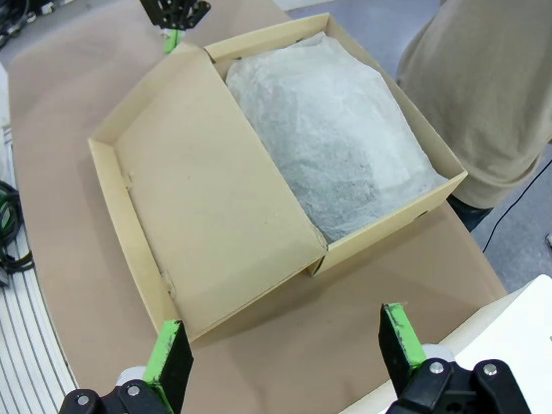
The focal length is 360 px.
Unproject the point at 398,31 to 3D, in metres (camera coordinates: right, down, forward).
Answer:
(0.570, -0.834, 1.518)

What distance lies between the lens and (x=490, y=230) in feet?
3.755

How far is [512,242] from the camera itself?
1.110 metres

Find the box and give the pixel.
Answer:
(209,205)

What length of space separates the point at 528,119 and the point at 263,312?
0.430 meters

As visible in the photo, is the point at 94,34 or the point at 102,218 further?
the point at 94,34

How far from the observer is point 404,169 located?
17.11 inches

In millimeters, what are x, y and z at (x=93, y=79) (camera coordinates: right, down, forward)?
(-399, -284, 699)

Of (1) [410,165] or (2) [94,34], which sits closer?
(1) [410,165]

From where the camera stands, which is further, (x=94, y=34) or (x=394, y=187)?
(x=94, y=34)

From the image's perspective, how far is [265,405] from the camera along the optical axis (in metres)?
0.401

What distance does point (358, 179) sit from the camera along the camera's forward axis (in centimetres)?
44.9

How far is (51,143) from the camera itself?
63.5cm

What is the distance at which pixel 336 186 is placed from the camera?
0.461 metres

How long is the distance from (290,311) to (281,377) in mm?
85

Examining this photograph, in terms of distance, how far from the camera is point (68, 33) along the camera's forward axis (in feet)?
2.709

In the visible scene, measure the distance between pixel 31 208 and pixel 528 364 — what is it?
2.635 feet

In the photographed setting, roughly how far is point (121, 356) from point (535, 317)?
52.3 cm
